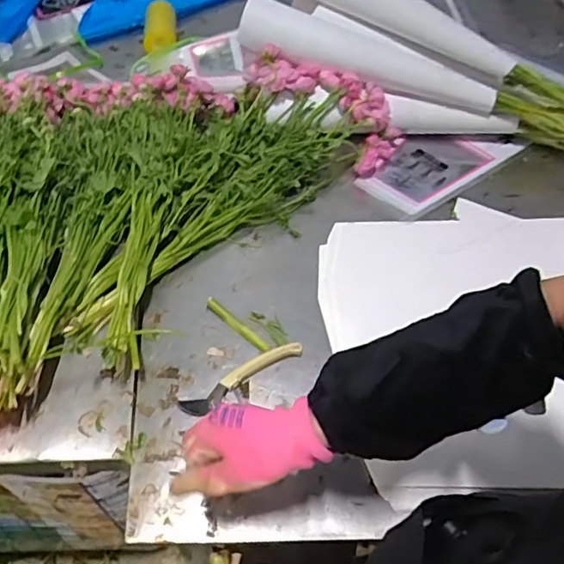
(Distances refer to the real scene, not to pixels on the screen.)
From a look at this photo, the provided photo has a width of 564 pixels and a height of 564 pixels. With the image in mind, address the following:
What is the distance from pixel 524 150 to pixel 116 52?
31.24 inches

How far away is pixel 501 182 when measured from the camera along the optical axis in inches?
36.15

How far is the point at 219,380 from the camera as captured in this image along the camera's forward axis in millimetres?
690

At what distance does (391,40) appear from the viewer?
0.94m

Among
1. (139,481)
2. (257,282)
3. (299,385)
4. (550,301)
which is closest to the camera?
(550,301)

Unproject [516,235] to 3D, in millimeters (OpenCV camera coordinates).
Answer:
(337, -67, 857)

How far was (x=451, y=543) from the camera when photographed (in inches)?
19.66

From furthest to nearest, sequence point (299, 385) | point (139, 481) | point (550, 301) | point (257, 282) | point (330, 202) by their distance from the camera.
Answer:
point (330, 202) > point (257, 282) > point (299, 385) > point (139, 481) > point (550, 301)

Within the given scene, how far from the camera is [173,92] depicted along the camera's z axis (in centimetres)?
90.9

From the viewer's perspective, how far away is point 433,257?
850mm

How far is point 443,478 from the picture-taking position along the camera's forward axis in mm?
629

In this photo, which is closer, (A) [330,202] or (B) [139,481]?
(B) [139,481]

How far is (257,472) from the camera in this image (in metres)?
0.44

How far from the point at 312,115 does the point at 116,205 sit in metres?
0.34

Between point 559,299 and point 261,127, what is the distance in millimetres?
582

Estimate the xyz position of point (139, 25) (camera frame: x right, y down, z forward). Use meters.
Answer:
(-0.302, -0.542, 1.154)

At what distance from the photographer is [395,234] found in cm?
84.2

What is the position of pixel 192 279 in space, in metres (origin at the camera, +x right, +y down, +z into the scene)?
(-0.127, -0.003, 0.779)

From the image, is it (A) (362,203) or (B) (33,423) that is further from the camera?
(A) (362,203)

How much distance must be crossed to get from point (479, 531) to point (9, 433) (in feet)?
1.68

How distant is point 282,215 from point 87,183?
29.7cm

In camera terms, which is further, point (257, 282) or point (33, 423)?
point (257, 282)

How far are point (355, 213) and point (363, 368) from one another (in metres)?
0.44
